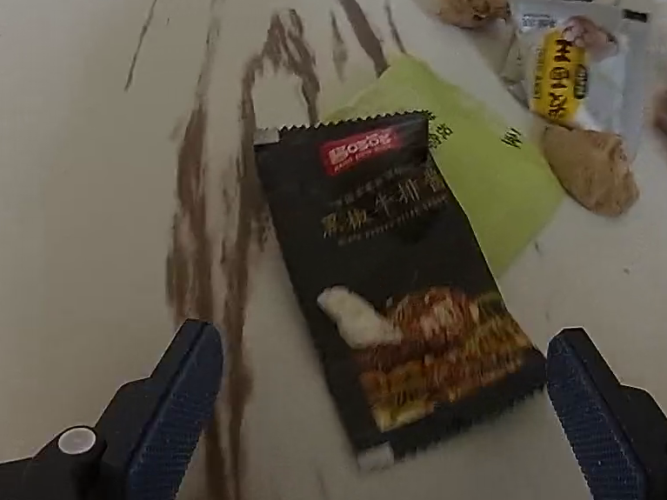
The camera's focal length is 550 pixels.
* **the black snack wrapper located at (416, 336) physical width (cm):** 5.2
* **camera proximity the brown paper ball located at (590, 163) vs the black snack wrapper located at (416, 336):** black snack wrapper
